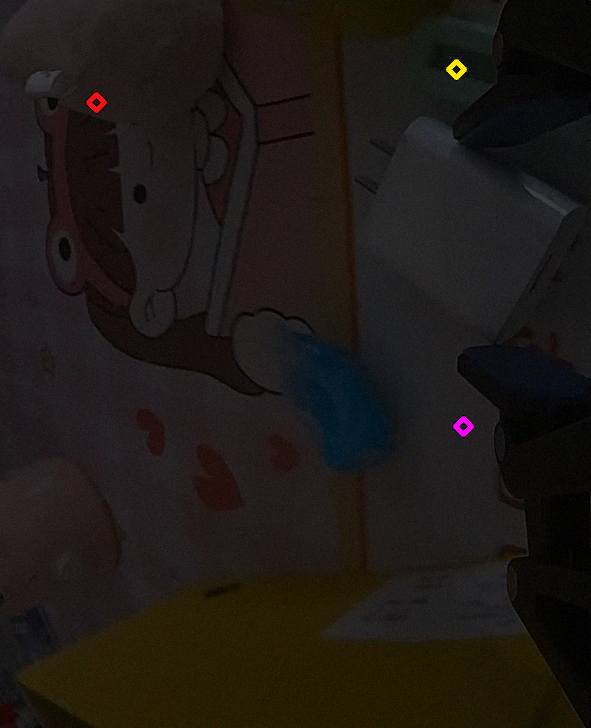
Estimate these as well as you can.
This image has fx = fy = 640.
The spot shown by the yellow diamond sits 157 mm from the camera.
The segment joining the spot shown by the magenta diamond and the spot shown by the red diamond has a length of 167 mm.
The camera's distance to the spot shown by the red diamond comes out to 205 mm.
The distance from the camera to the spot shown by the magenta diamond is 202 mm.
